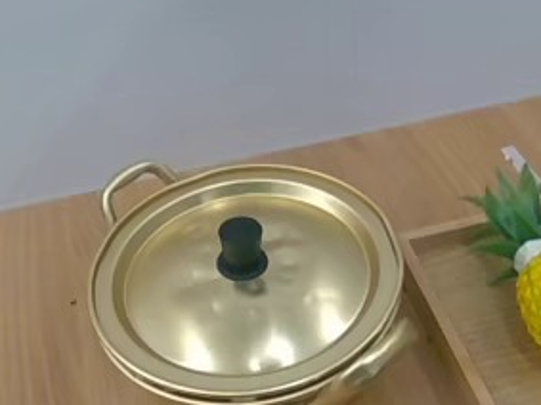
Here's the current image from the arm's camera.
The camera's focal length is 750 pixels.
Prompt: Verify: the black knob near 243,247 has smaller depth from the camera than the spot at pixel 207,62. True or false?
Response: True

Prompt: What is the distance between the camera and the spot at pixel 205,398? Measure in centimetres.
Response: 34.6 cm

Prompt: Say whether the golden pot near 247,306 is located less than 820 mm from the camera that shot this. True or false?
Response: True

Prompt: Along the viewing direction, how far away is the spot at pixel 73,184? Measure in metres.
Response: 0.584 m

